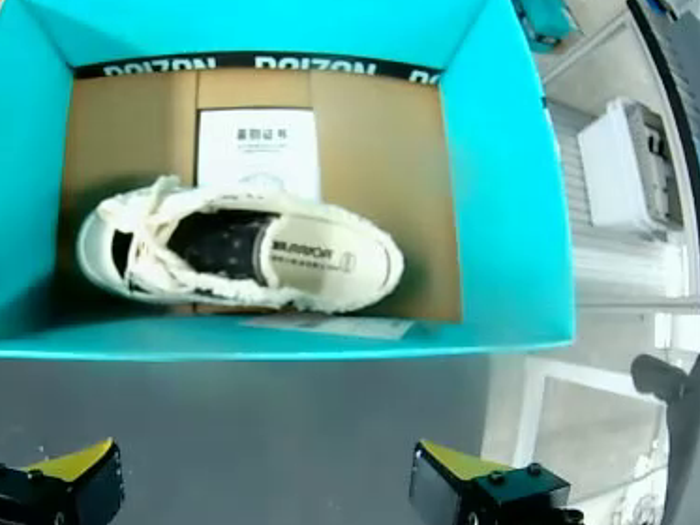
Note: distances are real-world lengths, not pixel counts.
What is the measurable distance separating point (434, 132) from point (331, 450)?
32.8 cm

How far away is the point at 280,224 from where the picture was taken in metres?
0.276

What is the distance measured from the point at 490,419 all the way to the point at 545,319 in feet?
0.599

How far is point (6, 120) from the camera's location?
205 millimetres

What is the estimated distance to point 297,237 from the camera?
0.990 ft

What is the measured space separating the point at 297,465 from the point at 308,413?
0.053 metres

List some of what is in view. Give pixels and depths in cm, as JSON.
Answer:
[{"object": "teal box", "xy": [522, 149], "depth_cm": 27.5}]

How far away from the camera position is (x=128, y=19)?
0.846 feet

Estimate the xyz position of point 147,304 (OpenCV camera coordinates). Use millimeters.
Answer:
(-175, 34, 311)

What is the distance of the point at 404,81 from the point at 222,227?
0.253 meters

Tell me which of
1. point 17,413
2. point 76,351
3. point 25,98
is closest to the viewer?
point 76,351

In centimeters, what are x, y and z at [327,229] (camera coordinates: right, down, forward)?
(-1.7, -2.6, 31.2)

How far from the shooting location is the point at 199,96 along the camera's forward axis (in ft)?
1.133

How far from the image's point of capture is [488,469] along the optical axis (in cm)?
9.2

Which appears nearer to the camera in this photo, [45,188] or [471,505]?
[471,505]

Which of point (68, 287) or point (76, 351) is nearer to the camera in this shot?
point (76, 351)

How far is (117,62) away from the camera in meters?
0.307

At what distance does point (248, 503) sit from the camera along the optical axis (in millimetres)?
316
